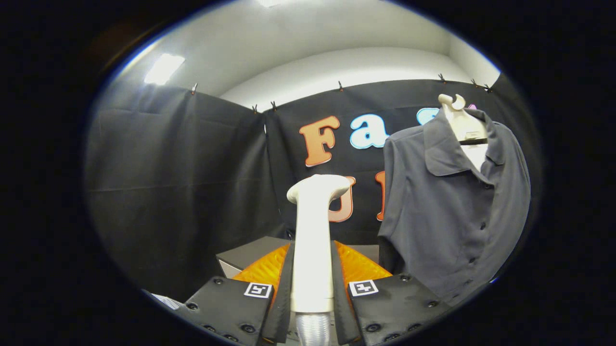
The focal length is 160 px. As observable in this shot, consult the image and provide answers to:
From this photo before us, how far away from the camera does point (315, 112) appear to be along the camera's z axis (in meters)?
1.063

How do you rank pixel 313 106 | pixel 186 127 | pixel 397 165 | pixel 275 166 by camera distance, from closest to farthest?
1. pixel 397 165
2. pixel 186 127
3. pixel 313 106
4. pixel 275 166

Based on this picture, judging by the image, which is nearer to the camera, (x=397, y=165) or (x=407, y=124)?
(x=397, y=165)

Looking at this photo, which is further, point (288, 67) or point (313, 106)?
point (288, 67)

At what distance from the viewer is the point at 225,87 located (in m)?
2.142

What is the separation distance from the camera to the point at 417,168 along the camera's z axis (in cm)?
26.3

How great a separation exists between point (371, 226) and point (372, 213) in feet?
0.357

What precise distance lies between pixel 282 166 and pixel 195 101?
0.870 meters

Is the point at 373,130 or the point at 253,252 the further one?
the point at 373,130

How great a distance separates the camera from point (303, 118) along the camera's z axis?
1.108 metres

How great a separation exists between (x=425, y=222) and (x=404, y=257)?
8.8cm

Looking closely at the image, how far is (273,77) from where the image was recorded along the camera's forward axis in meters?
1.857

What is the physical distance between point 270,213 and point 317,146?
2.197 ft

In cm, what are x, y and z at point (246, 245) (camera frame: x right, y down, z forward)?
(-31.7, 36.9, 65.7)

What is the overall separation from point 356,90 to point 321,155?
2.004 ft

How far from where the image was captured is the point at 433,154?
24.3 centimetres

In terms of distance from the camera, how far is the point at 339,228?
41.13 inches

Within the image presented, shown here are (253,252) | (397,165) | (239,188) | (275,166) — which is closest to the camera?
(397,165)

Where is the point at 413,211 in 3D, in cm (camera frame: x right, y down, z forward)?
(19.2, 7.0, 25.1)

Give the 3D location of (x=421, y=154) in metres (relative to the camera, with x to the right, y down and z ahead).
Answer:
(0.221, -0.057, 0.261)

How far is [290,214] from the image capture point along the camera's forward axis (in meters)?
1.197

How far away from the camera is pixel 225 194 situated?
2.904 feet

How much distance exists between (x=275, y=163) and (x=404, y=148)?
105.1cm
